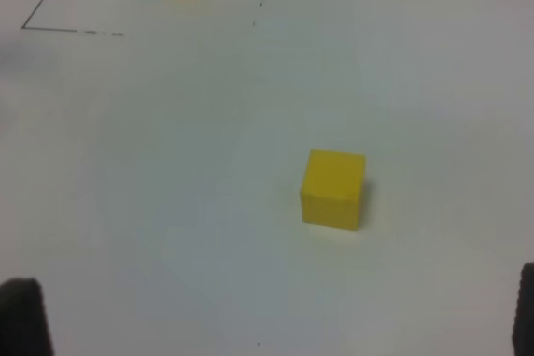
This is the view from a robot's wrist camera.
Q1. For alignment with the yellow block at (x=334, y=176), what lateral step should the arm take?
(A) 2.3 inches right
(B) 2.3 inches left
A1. (A) 2.3 inches right

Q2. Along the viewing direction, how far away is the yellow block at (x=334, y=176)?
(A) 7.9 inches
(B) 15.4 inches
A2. (B) 15.4 inches

